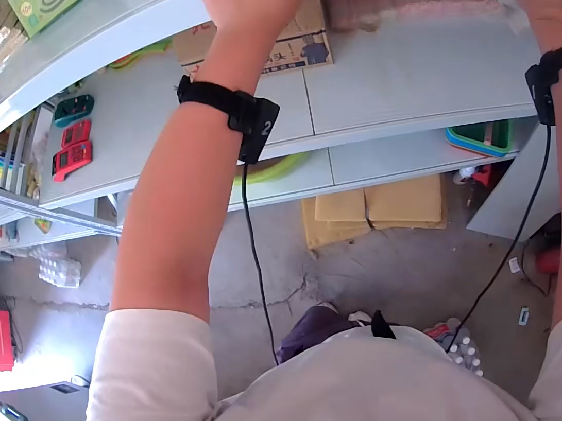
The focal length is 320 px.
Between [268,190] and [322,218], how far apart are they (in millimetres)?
433

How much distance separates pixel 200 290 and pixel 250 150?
149mm

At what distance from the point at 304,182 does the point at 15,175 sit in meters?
0.96

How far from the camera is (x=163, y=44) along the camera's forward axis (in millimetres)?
769

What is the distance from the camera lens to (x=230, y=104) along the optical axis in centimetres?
25.9

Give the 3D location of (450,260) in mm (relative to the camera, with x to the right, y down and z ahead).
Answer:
(806, 247, 1340)

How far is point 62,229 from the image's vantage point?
50.66 inches

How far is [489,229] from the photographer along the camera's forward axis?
125.1 centimetres

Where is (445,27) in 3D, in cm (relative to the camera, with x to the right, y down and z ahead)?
(37.4, -40.7, 55.4)

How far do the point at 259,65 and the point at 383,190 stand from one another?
3.769ft

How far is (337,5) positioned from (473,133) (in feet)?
1.70

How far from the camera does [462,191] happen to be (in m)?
1.30

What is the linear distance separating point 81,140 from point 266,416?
0.88m

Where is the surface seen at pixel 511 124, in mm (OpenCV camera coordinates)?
(692, -249, 734)

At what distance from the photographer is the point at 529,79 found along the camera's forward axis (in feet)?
0.86

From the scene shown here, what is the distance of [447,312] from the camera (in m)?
1.30

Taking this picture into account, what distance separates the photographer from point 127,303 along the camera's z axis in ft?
0.72

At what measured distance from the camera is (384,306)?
1331 millimetres
